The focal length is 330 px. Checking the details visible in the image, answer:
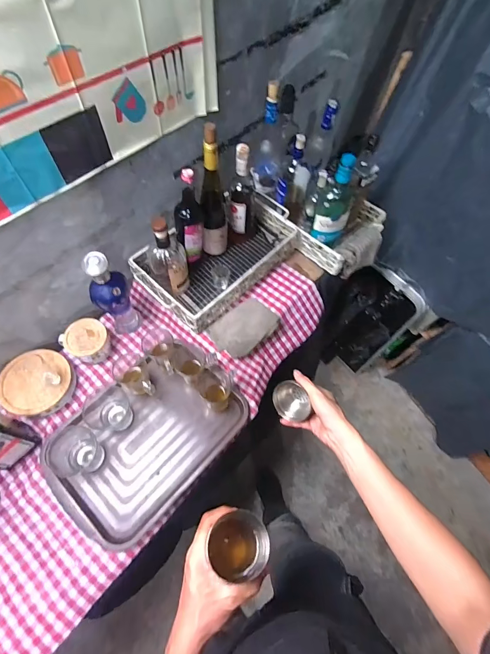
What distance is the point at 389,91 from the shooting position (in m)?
0.887

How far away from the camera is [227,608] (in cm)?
38.9

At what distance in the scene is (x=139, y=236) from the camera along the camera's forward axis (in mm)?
821

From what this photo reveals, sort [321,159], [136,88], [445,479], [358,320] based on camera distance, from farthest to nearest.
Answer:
[445,479]
[358,320]
[321,159]
[136,88]

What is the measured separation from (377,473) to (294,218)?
740mm

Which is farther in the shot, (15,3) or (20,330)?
(20,330)

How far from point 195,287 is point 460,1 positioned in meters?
0.854

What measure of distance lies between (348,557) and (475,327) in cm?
93.2

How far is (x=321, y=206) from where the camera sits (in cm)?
85.8

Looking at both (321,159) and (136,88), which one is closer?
(136,88)

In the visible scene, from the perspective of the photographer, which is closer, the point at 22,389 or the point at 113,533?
the point at 113,533

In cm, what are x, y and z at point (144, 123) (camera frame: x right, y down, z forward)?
(-19.6, -39.7, 64.1)

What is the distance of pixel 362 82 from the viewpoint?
1137mm

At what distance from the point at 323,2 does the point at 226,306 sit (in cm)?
77.3

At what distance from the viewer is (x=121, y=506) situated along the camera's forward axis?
690mm

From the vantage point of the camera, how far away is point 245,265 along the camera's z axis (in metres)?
0.939

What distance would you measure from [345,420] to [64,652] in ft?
4.188

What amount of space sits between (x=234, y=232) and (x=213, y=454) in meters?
0.601

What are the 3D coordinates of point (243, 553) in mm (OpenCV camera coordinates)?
(-1, 320, 464)

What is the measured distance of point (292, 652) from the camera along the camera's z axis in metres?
0.352

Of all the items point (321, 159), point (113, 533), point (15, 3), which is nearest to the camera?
point (15, 3)

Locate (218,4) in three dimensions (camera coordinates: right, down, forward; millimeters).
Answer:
(-49, -587, 598)

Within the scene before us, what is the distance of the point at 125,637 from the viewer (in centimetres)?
110.9
